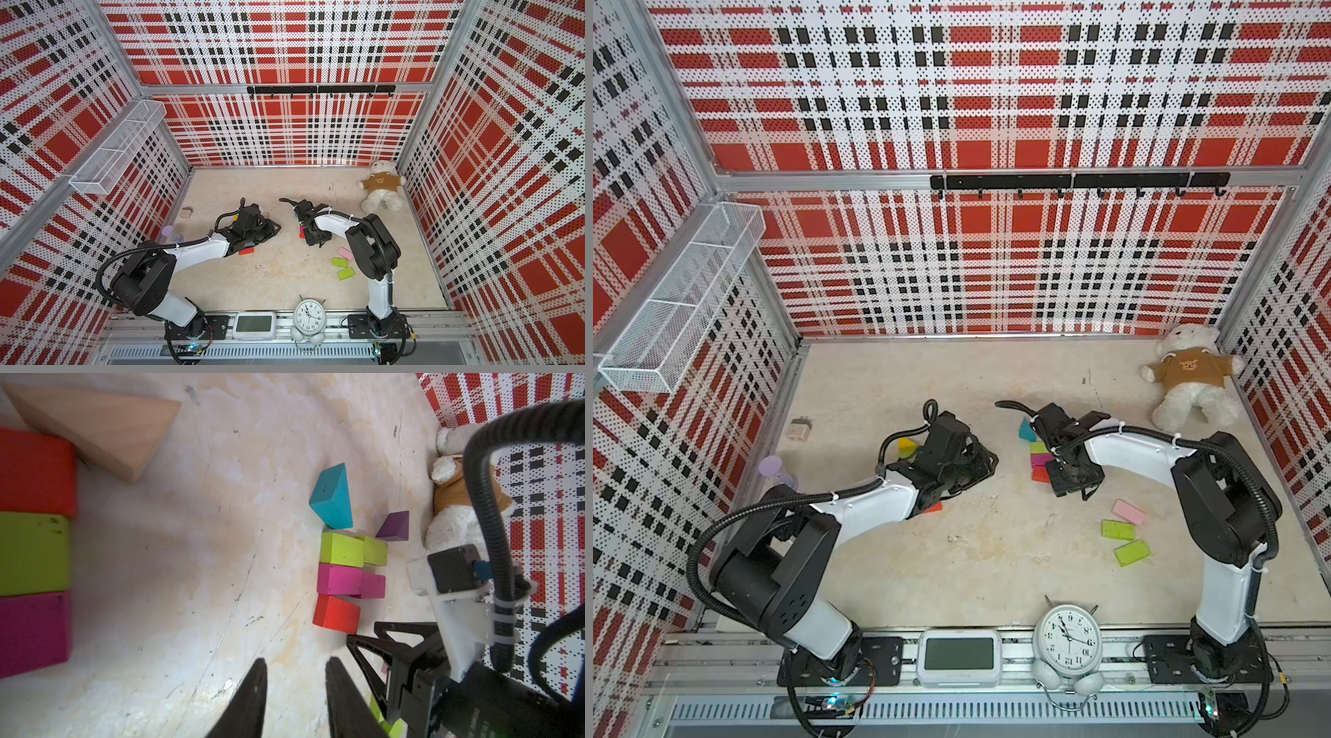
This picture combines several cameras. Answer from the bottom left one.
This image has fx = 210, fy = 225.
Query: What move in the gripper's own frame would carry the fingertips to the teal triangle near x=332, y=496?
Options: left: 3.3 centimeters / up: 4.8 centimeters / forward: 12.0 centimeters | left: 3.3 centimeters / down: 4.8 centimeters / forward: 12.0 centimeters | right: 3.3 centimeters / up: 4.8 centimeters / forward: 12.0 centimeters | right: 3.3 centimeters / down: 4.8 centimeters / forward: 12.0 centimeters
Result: right: 3.3 centimeters / up: 4.8 centimeters / forward: 12.0 centimeters
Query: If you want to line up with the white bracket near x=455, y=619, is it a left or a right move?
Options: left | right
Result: right
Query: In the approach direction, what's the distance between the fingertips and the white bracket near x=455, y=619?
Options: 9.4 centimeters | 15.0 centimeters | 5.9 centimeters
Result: 5.9 centimeters
